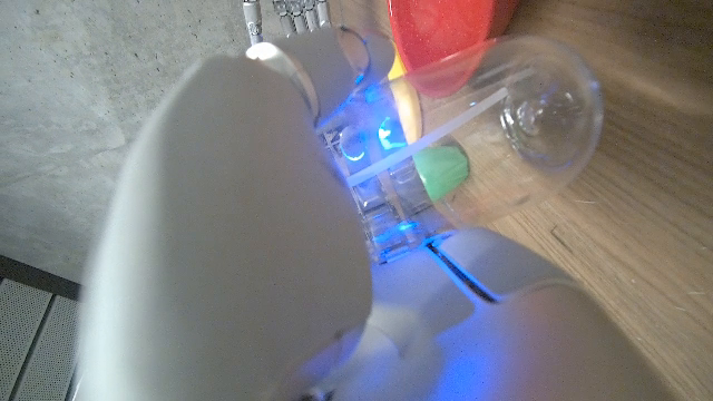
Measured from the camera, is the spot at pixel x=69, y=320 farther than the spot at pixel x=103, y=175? yes
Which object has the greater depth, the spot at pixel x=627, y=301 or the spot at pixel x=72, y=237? spot at pixel x=72, y=237
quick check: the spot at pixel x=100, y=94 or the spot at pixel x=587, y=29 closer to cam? spot at pixel x=587, y=29
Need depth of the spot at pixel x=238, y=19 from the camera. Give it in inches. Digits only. 31.0
